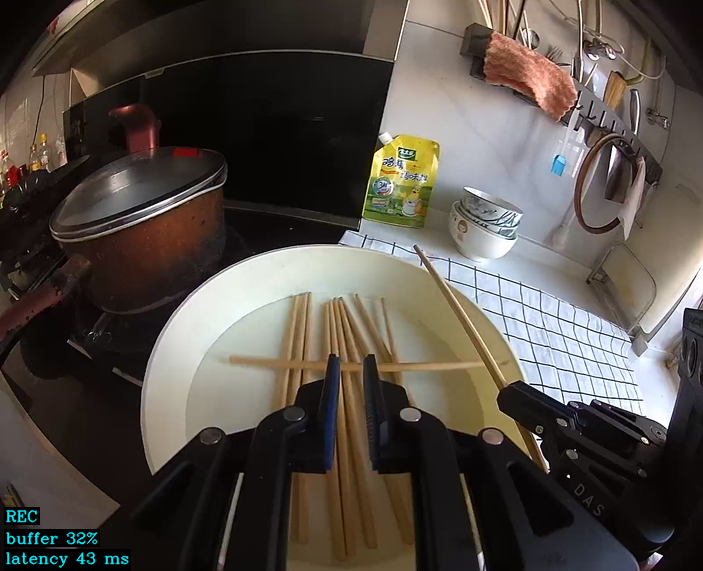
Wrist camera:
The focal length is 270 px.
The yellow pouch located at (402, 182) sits 465 mm from the camera.
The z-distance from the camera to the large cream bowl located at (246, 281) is 235 mm.
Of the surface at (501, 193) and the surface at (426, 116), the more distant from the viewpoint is the surface at (501, 193).
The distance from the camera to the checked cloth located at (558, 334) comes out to 355 mm.
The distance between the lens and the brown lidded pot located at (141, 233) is 143 mm.
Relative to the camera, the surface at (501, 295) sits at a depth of 386 mm.
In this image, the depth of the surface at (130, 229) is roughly 135 mm.
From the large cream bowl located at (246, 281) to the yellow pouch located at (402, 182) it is 358 mm.
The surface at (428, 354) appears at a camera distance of 258 mm.
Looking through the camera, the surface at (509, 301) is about 382 mm away.
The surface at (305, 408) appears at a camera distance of 84 mm.
